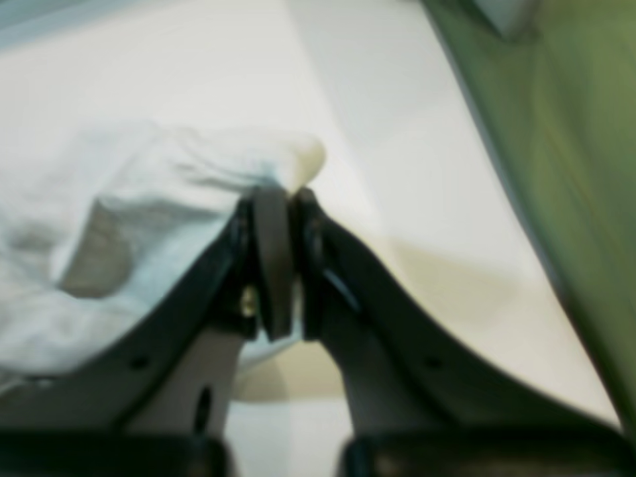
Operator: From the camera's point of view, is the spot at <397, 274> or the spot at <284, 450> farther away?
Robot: the spot at <397, 274>
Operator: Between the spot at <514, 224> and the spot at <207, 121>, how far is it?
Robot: ~10.5 inches
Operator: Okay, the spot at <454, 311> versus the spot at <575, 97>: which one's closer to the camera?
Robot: the spot at <454, 311>
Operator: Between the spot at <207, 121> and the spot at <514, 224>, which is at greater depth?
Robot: the spot at <207, 121>
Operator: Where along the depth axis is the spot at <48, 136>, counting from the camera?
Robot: ~13.6 inches
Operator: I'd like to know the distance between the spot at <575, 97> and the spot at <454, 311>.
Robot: ~7.8 inches
